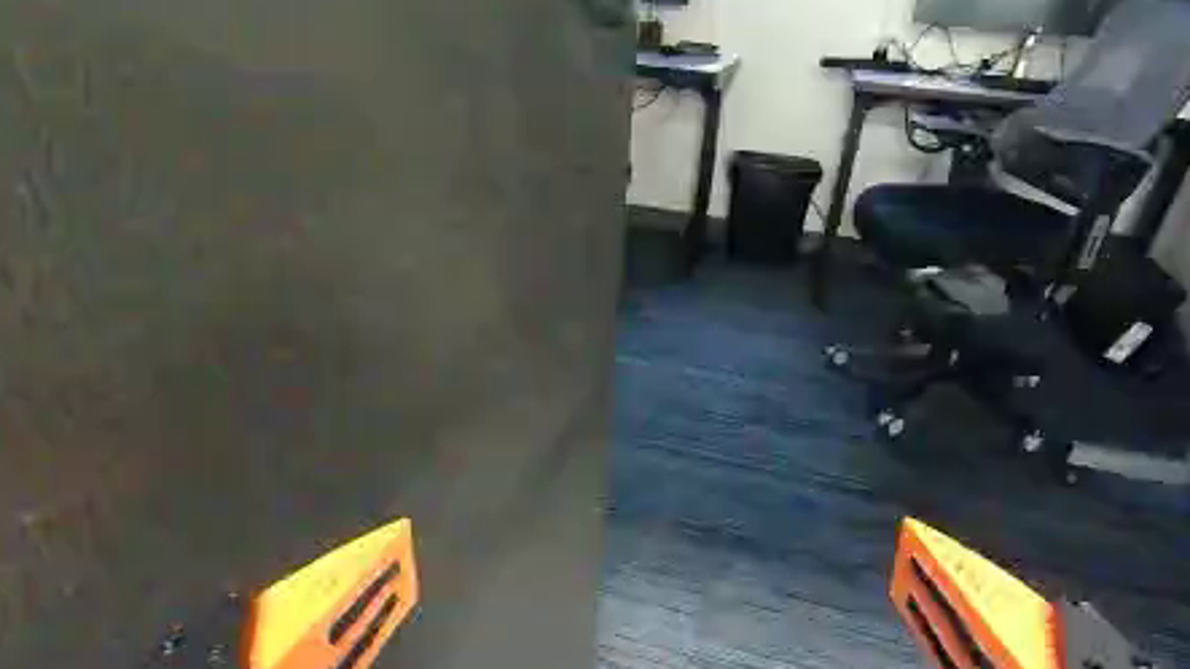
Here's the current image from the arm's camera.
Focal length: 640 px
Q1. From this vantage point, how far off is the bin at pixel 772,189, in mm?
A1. 2549mm

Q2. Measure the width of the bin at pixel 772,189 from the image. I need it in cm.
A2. 29.7cm

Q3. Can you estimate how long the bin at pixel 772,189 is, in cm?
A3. 41.6cm

